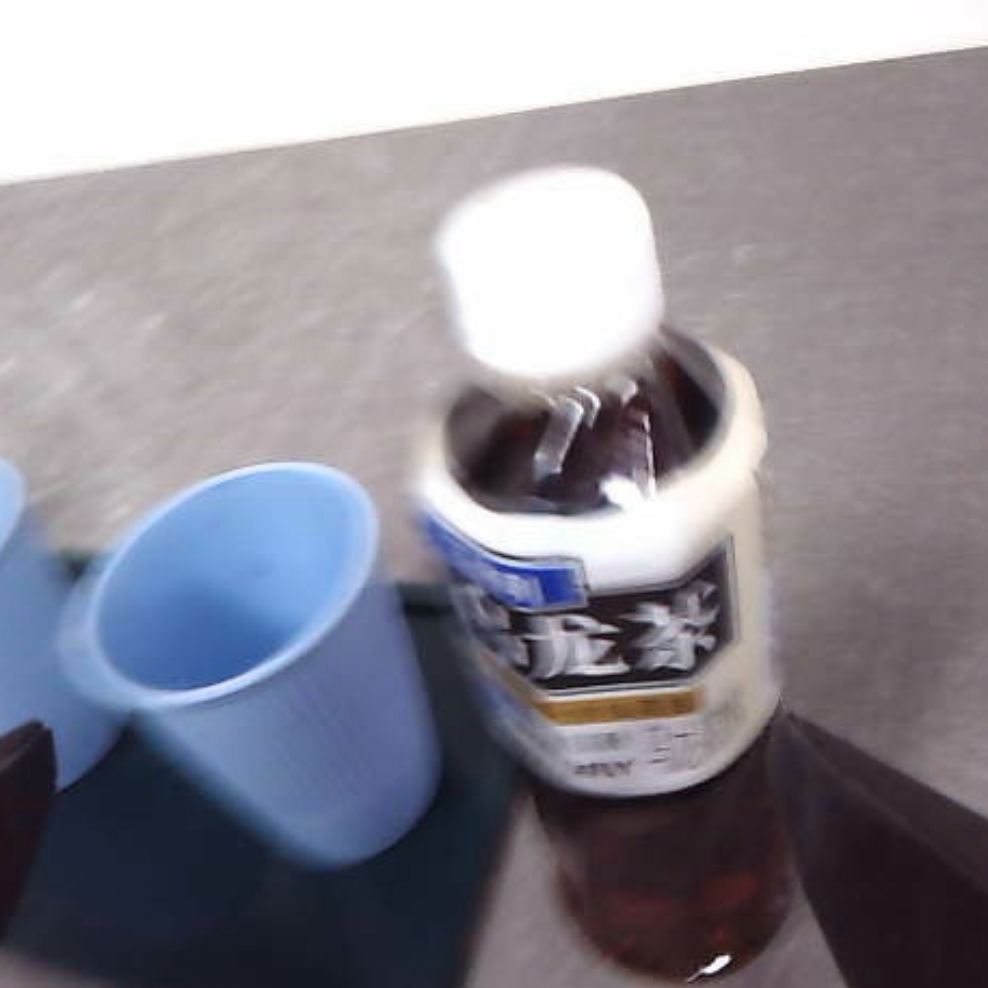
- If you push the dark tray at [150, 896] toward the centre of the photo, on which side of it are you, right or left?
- Left
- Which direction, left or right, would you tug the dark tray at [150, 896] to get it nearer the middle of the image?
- Right
